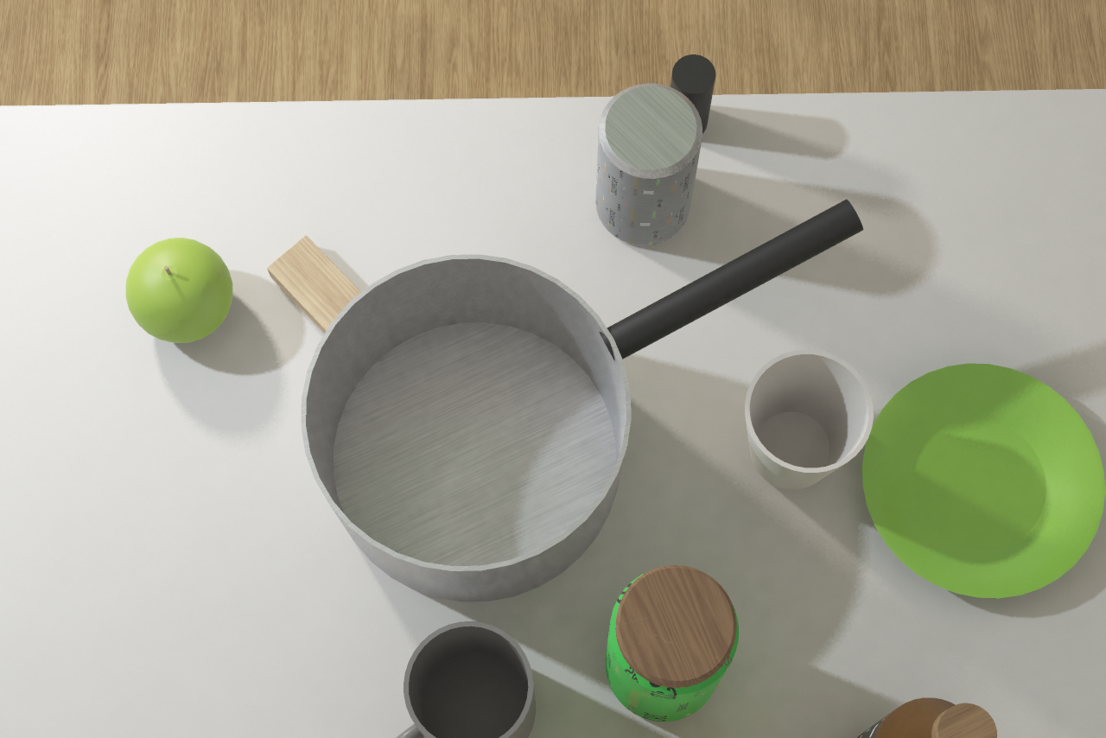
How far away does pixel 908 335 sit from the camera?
122.0 centimetres

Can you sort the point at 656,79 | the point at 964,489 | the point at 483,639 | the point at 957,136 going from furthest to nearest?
1. the point at 656,79
2. the point at 957,136
3. the point at 964,489
4. the point at 483,639

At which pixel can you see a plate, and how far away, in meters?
(983, 480), 1.185 meters

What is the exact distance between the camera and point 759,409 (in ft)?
3.816

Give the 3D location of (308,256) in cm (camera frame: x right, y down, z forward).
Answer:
(-16.6, -7.7, 122.1)

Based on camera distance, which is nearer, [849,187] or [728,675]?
[728,675]

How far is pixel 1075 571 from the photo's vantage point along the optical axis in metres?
1.170

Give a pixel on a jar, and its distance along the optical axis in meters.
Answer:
[670,642], 1.003 meters

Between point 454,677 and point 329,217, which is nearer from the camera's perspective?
point 454,677

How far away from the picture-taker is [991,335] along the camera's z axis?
122.0cm

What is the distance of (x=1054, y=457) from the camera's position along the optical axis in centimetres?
118.5

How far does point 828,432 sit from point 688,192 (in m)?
0.184

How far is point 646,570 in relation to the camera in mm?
1172

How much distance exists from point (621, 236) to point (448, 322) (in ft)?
0.435

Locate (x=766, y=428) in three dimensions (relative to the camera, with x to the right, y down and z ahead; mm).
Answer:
(142, 39, 1197)

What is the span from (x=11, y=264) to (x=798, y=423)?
54.9cm

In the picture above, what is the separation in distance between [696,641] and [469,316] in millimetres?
310

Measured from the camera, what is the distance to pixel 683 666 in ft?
3.279

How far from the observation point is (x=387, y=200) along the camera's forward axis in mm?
1253
